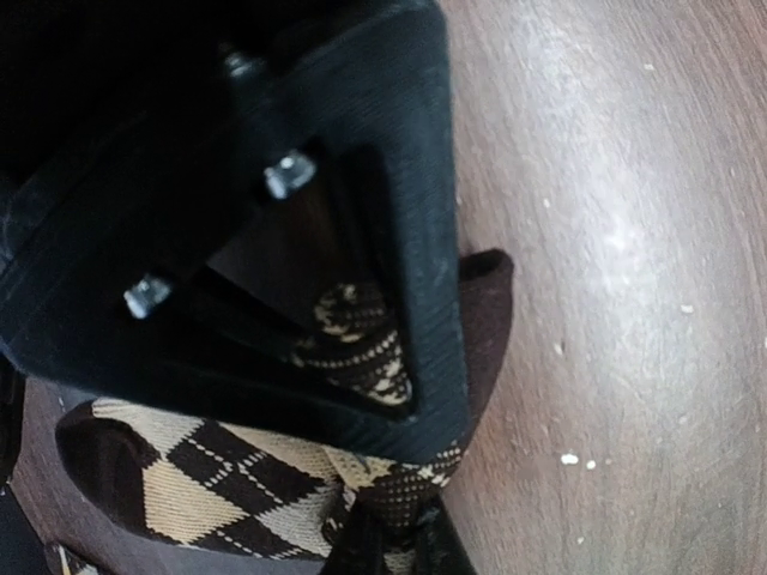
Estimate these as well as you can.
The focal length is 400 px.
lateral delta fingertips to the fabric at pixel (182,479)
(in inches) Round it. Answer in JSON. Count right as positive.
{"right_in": -3}
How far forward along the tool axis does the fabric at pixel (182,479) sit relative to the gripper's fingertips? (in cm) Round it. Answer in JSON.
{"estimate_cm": 2}
